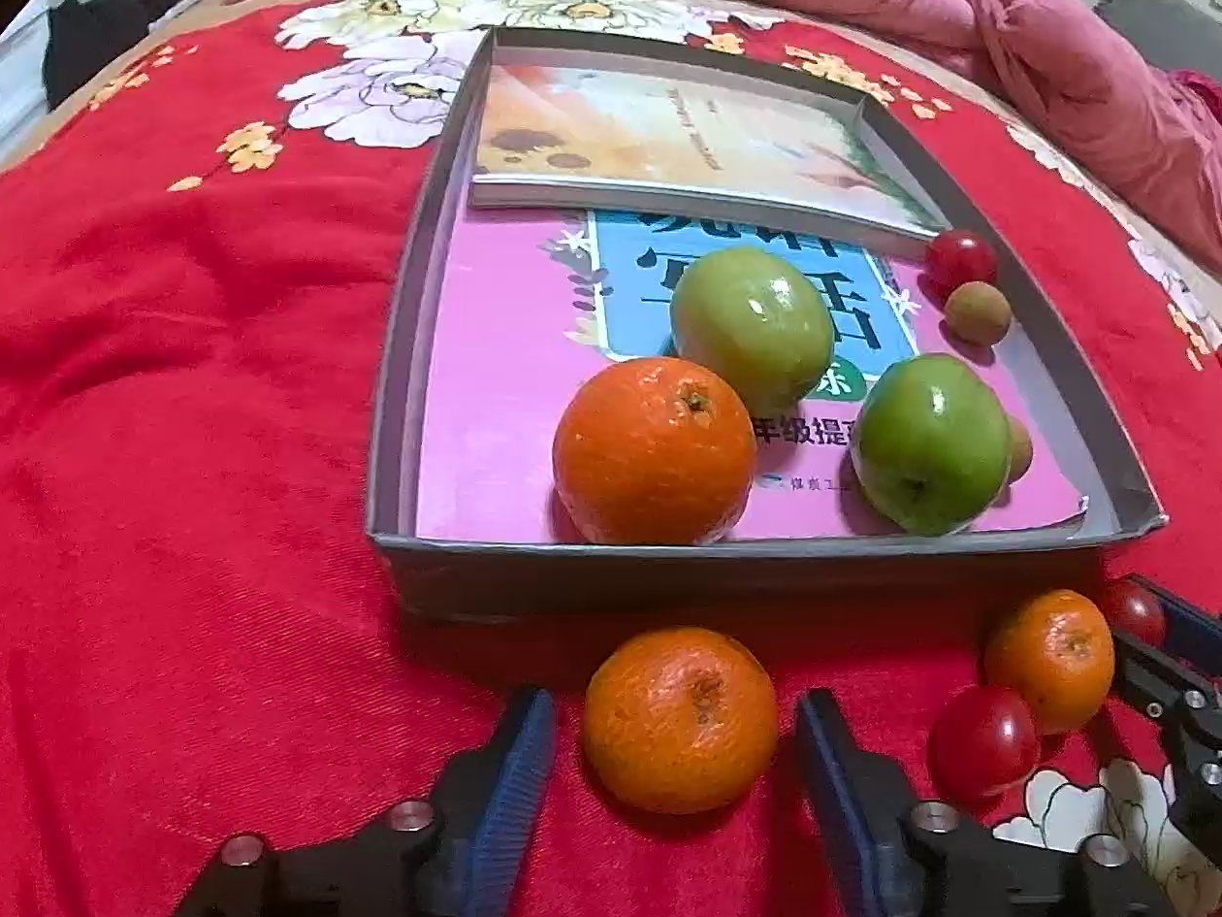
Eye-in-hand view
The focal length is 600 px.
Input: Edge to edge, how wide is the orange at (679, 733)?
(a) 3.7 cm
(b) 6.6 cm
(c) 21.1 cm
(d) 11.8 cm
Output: a
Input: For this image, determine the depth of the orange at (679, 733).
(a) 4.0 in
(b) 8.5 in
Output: a
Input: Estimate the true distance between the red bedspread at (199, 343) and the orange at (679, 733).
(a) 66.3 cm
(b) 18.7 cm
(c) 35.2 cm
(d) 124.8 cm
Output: b
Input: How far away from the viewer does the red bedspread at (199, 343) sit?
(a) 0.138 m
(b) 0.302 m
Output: a
